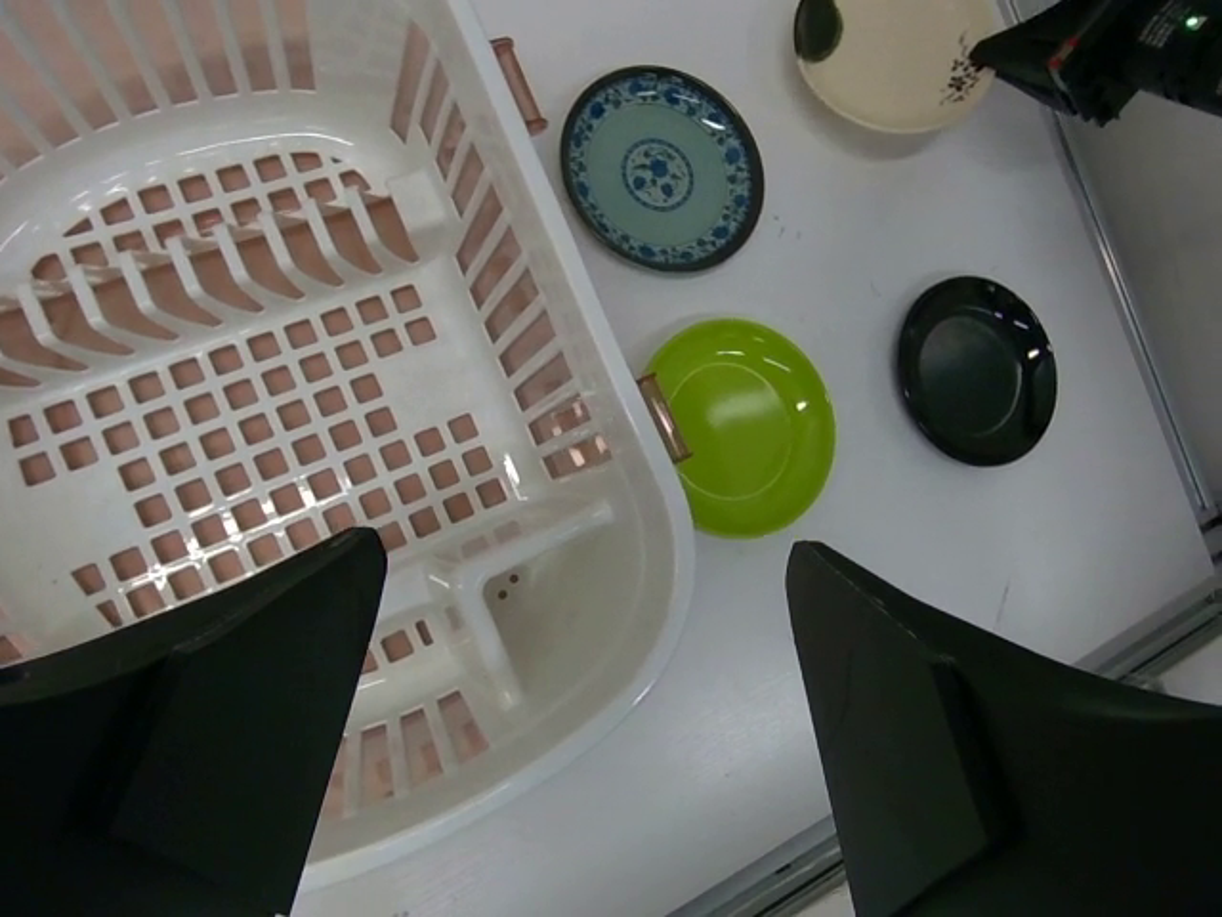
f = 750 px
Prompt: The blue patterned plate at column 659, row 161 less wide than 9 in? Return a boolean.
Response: true

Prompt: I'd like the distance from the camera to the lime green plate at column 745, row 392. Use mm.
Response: 526 mm

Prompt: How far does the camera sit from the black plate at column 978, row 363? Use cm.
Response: 58.6 cm

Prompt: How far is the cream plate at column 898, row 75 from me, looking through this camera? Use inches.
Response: 22.6 in

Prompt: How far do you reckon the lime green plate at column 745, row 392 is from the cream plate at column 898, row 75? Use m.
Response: 0.285 m

